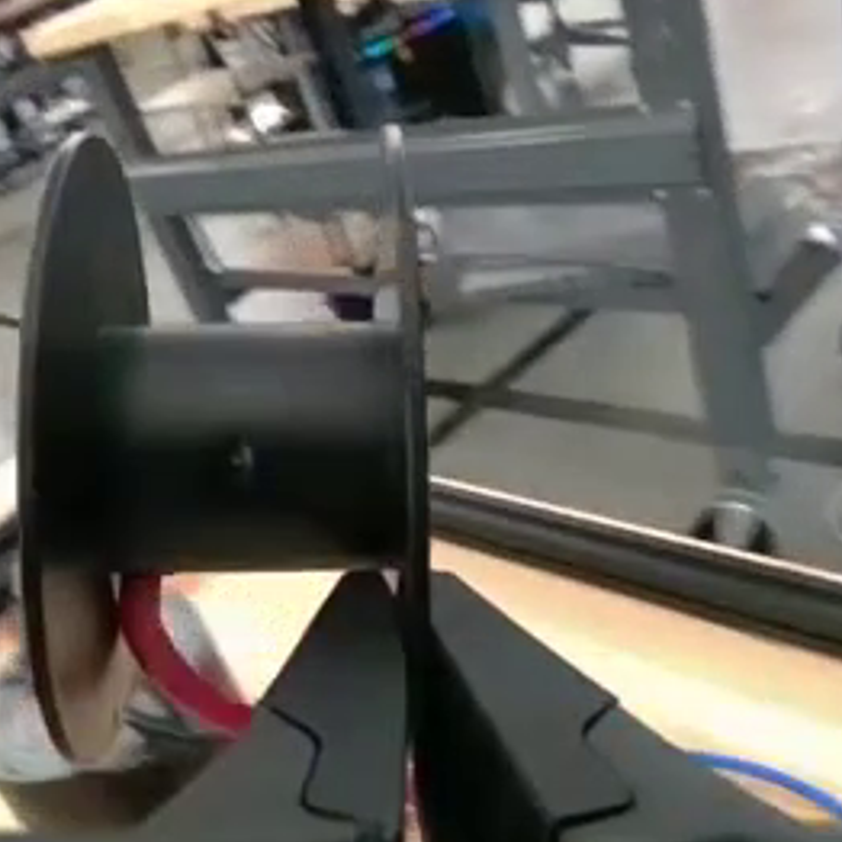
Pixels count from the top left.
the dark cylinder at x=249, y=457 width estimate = 4 cm.
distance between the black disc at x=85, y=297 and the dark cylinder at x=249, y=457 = 3 cm.
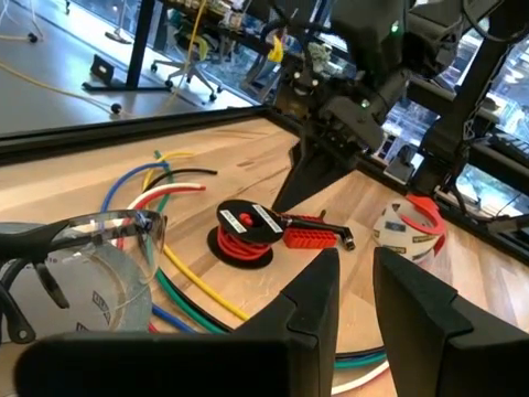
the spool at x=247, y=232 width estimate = 5 cm.
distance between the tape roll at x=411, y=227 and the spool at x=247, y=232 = 22 cm.
